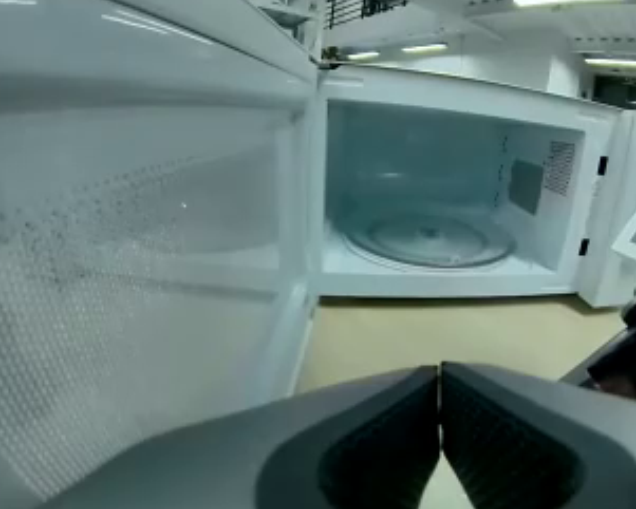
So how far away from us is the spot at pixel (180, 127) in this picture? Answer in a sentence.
I'd estimate 106 millimetres.

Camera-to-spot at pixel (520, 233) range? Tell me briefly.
Around 414 millimetres.

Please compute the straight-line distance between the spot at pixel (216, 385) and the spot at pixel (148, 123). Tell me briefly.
About 111 millimetres.

